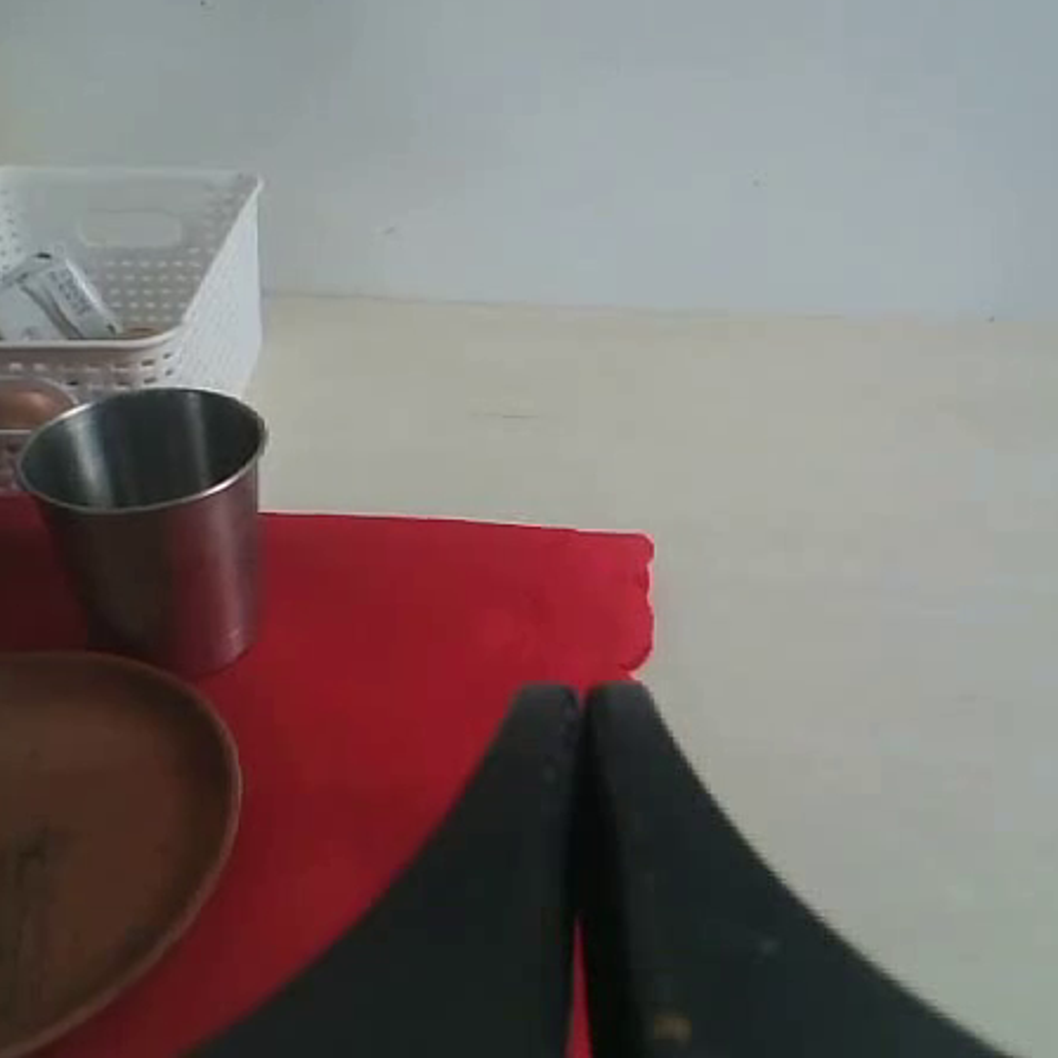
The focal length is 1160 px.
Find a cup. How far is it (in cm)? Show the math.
Pixel: (140, 478)
Edge pixels: (132, 655), (144, 391)
Size in pixels = √((144 - 132)² + (655 - 391)²) = 264 px
Physical size ≈ 9.2 cm
Depth = focal length · physical size / size in pixels = 1160 · 9.2 / 264 = 40.4 cm
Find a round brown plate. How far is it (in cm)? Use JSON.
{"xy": [29, 811], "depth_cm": 34.3}
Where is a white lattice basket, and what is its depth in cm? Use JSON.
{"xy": [166, 242], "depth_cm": 62.7}
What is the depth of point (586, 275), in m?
0.686
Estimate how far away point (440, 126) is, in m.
0.641
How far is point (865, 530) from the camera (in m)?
0.504
